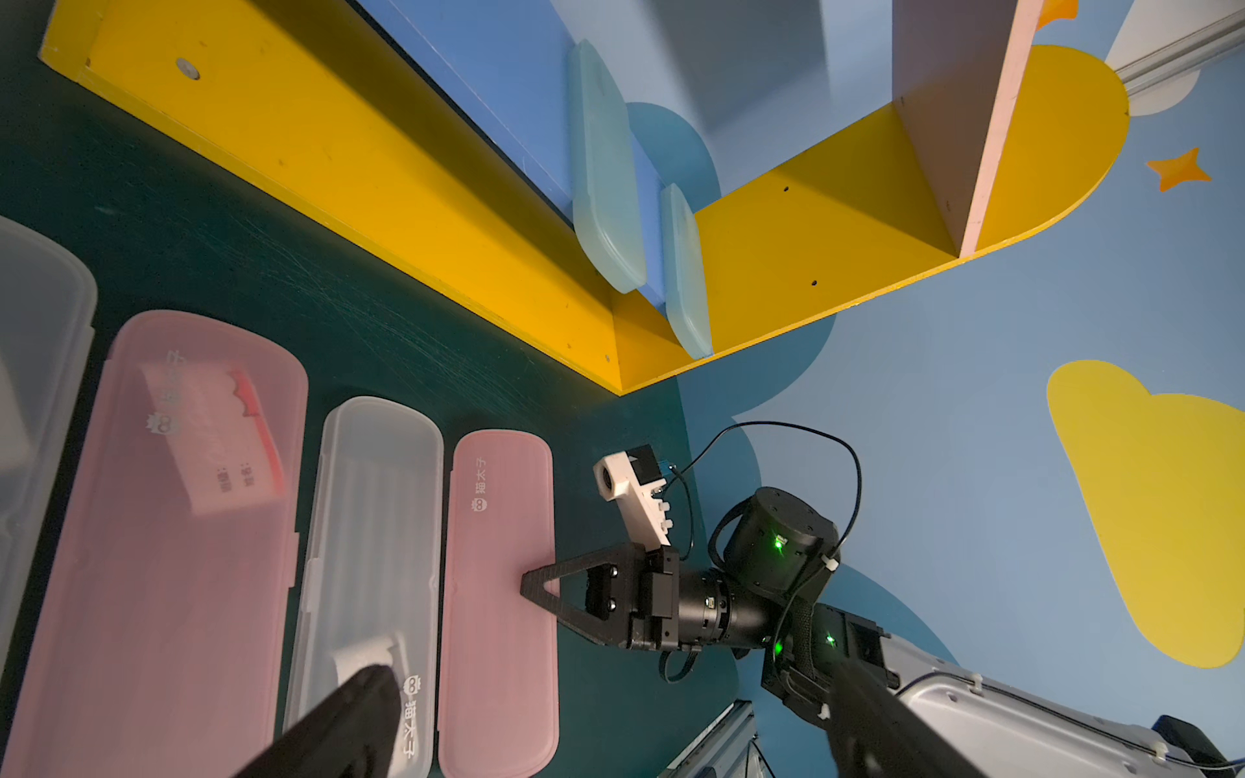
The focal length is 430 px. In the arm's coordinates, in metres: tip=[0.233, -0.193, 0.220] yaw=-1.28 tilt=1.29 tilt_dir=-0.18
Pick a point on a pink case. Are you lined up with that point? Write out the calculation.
Pink case: at (153, 671)
Spot straight below the gripper: (224, 692)
Error right in the image: about -0.026 m
Error up in the image: about 0.006 m
Image right, in the arm's axes = (cos(yaw), sin(yaw)) = (cos(-1.28), sin(-1.28)) = (0.287, -0.958)
Image up, in the arm's axes = (-sin(yaw), cos(yaw)) = (0.958, 0.287)
Move = error right * image right + error up * image up = -0.026 * (0.287, -0.958) + 0.006 * (0.958, 0.287) = (-0.002, 0.027) m
Goal = tip + move = (0.233, -0.193) + (-0.002, 0.027) = (0.231, -0.166) m
Distance to move = sqrt((-0.002)^2 + 0.027^2) = 0.027 m
Lined up (within 0.02 m)? 0.027 >= 0.02, so no
